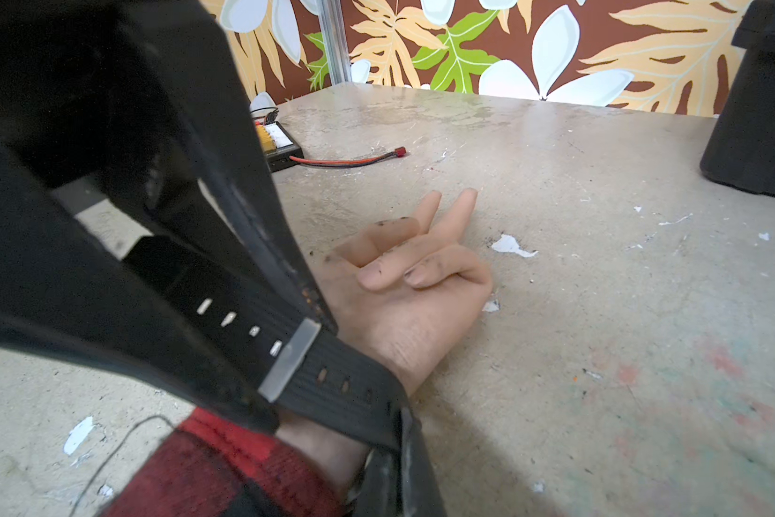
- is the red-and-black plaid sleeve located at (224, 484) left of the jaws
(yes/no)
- yes
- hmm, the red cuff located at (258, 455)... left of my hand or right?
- left
